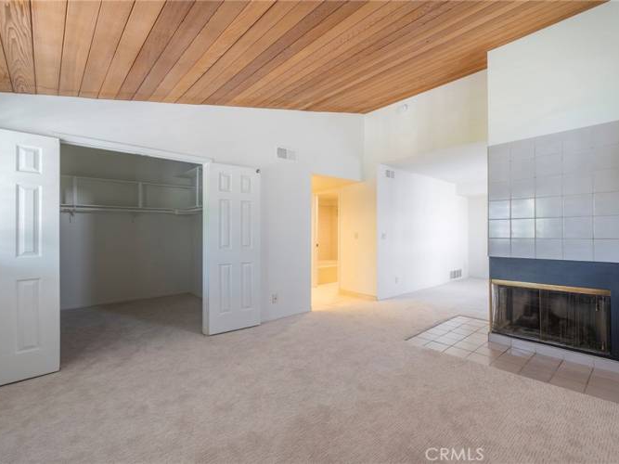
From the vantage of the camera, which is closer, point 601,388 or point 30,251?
point 601,388

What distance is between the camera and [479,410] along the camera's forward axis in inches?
77.3

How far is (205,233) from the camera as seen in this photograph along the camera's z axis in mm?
3662

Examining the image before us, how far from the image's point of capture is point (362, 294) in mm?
5413

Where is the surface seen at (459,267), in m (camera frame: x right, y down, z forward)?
(3.86, 0.91, 7.54)

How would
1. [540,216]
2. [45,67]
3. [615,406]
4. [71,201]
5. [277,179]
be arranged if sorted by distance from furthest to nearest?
[71,201] > [277,179] > [540,216] > [45,67] > [615,406]

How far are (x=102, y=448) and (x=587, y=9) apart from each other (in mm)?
4814

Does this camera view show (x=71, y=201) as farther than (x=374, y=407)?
Yes

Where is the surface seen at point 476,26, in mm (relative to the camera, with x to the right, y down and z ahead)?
(1487, -1823, 2604)

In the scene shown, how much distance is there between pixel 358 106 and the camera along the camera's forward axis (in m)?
4.76

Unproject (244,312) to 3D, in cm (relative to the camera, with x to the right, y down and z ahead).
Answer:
(-79, 100, 385)

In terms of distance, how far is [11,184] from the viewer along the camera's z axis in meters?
2.60

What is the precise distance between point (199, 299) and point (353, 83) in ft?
14.7

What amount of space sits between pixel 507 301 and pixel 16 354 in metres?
4.49

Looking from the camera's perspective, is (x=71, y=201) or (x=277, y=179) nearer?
(x=277, y=179)

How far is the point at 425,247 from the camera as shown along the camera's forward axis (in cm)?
632

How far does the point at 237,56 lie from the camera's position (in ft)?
8.52

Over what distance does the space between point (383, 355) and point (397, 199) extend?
3397mm

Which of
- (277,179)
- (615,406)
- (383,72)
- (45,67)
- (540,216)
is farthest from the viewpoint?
(277,179)

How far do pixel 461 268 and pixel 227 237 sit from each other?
6.31 meters

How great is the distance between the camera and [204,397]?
2.25m

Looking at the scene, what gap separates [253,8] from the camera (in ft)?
6.67

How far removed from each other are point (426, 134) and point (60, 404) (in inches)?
191
